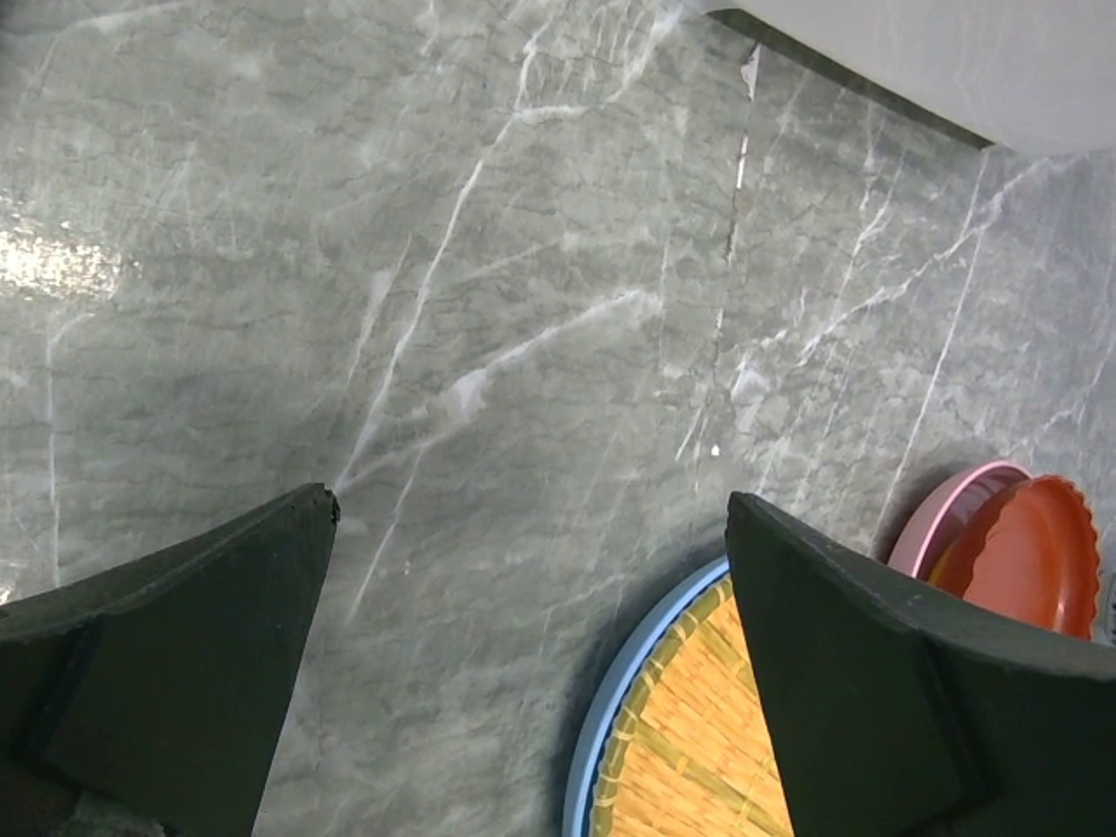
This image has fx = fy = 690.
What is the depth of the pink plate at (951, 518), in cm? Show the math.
True size ≈ 2.2 cm
Edge pixels: (932, 492), (963, 524)
Size in pixels = sqrt((963 - 932)^2 + (524 - 492)^2) = 45 px
Distance = focal length * true size / size in pixels = 690 * 2.2 / 45 = 33.7 cm
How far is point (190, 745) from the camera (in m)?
0.092
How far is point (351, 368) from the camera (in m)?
0.203
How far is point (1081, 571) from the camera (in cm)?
42.7
